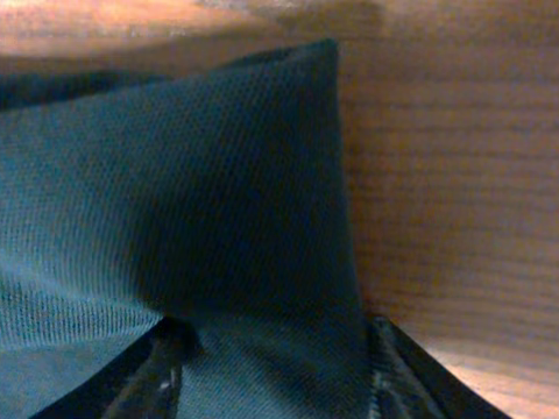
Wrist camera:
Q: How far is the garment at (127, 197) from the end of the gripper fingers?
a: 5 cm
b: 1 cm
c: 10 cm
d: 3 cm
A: a
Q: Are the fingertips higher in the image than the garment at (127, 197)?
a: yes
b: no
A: b
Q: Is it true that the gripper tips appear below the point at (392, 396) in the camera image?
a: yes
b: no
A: b
